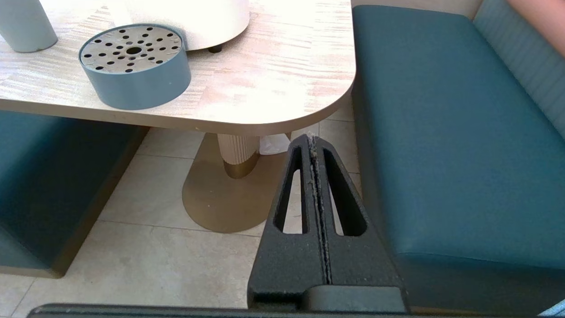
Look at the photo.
### Check which of point (x=112, y=132) and point (x=547, y=23) is farther from the camera.
point (x=112, y=132)

### I'm trying to figure out how much farther back point (x=259, y=147) is than point (x=226, y=11). Any idea?
82.2 cm

### depth from camera for point (x=140, y=92)
33.3 cm

### What distance is point (x=152, y=71) from the camera at?
32.7 cm

### How far away does point (x=451, y=143) sit from the point where this was shot?
73.5 cm

### Distance between point (x=112, y=132) and point (x=140, y=92) please
86.7 cm

### Length of the straight line joining point (x=547, y=23) and point (x=259, y=147)?
99.6 cm

